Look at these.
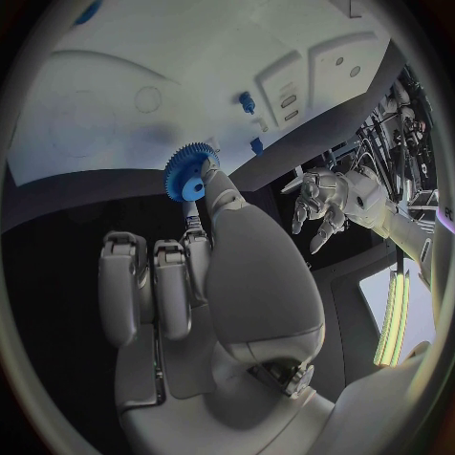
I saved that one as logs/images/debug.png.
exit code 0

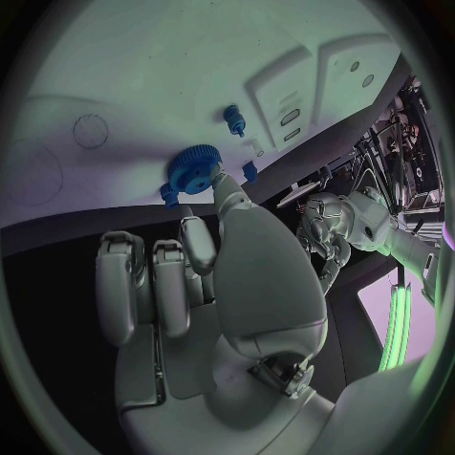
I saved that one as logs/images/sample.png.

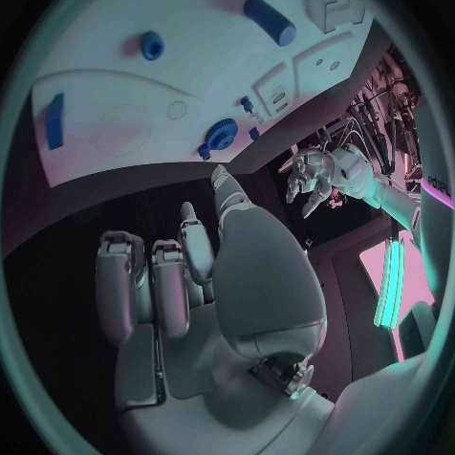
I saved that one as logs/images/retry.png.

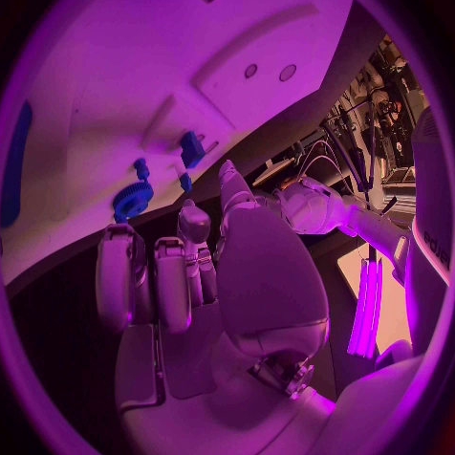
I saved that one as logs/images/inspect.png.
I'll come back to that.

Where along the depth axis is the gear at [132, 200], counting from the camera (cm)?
13.9 cm.
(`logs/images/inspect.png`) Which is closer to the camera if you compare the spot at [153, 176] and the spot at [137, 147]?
The spot at [137, 147].
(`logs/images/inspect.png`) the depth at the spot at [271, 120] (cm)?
20.1 cm.
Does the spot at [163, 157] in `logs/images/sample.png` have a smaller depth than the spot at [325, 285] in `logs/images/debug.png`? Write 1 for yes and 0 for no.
1
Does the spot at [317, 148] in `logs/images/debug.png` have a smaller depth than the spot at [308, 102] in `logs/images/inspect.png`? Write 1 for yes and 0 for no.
0
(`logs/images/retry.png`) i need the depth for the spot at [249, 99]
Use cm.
15.8 cm.
